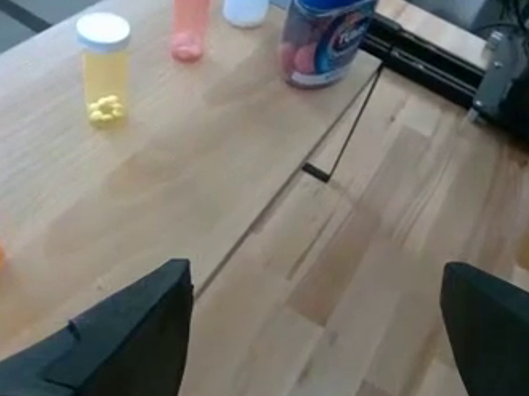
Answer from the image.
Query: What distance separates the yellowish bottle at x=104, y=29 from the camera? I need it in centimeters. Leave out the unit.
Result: 27.0
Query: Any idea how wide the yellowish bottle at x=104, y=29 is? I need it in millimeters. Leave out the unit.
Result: 23
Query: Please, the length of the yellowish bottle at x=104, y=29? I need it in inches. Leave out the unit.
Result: 2.6
